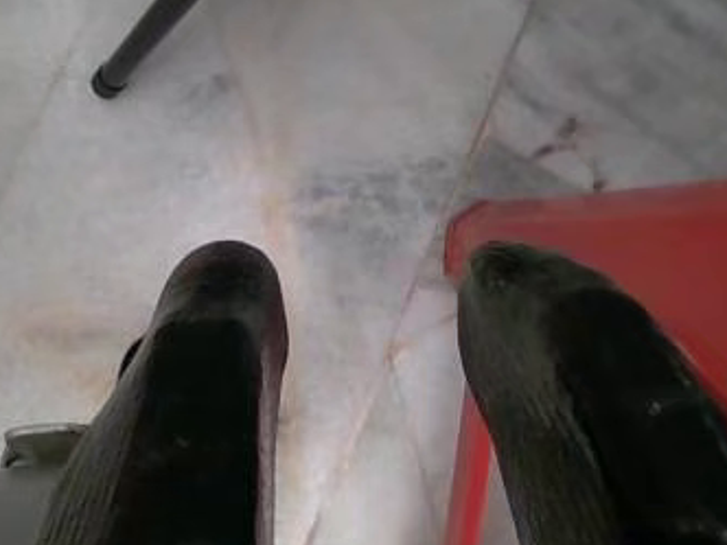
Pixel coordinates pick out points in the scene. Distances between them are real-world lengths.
How far from point [248, 145] is point [88, 342]?
~7.3 inches
Depth to point [261, 136], please.
~25.6 inches
Find the depth of point [344, 114].
~25.8 inches
nearer the camera? point [482, 211] or point [671, 360]
point [671, 360]
Straight-line distance, point [344, 114] to point [353, 445]?
~9.5 inches
What's the z-distance of point [88, 342] from the camera?
~24.9 inches
What depth does the camera see point [248, 145] at?
~25.5 inches
How far is point [353, 445] from where the picture was taken?
~25.6 inches
